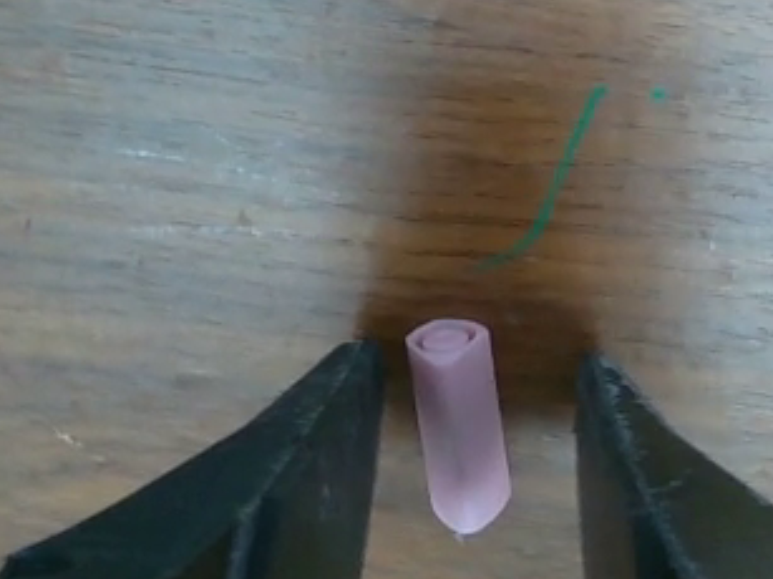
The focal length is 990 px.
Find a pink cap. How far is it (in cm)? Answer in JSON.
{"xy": [449, 351], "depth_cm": 14.2}
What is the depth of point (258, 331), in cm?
14.9
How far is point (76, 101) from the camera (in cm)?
13.7
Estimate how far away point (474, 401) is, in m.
0.145
